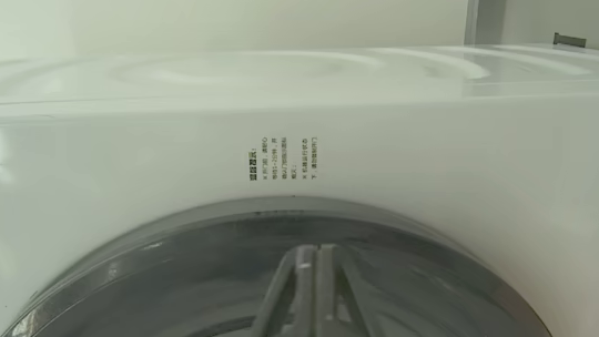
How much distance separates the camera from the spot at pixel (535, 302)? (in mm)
approx. 419 mm
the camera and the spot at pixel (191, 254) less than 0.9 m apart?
yes
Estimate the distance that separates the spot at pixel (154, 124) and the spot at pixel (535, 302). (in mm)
approx. 314 mm
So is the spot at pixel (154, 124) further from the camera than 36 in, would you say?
no
